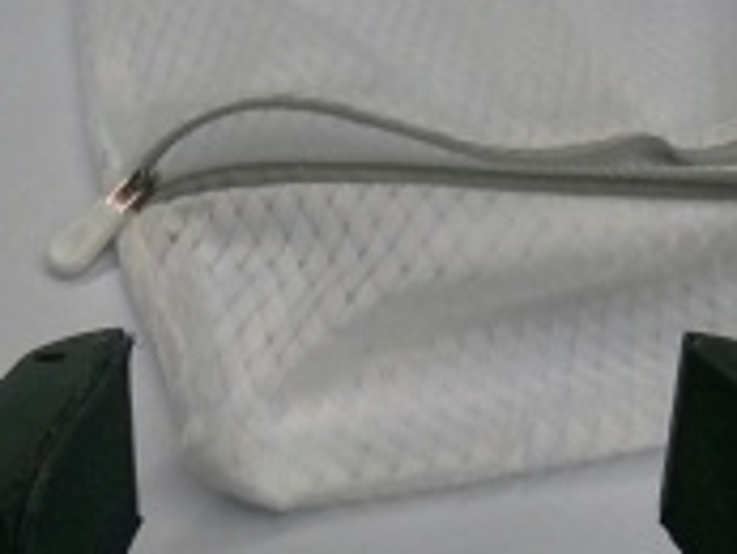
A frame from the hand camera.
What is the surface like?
It is a plain, pale surface, whitish with a slight lavender tint.
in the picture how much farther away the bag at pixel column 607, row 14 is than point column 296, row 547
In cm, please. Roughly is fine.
15 centimetres
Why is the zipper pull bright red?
The zipper pull isn't red; it is a whitish, pale grey colour.
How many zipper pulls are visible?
Just one.
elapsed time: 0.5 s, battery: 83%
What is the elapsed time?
0.5 s
